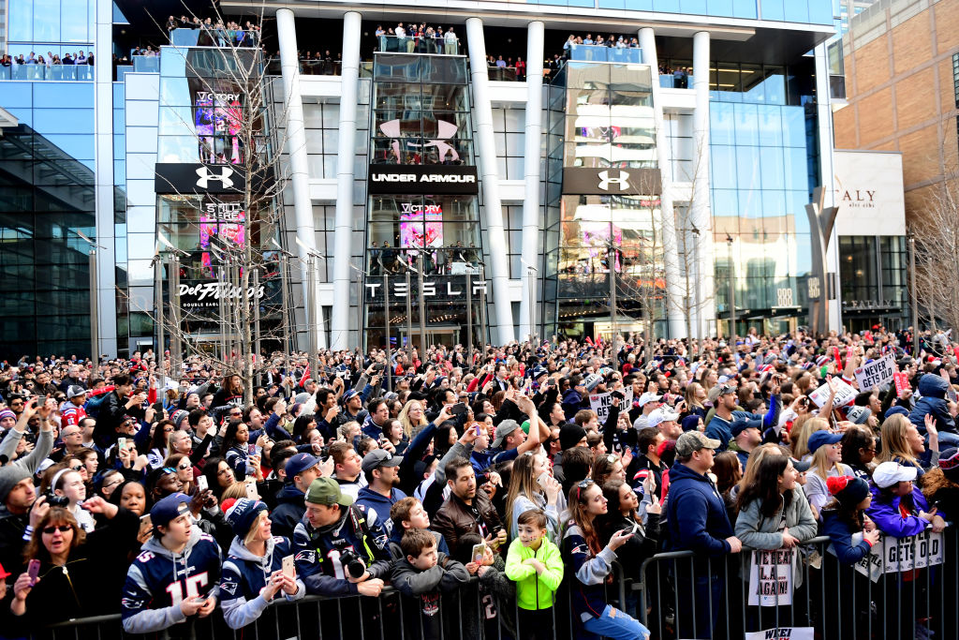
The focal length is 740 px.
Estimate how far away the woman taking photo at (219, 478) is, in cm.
646.5
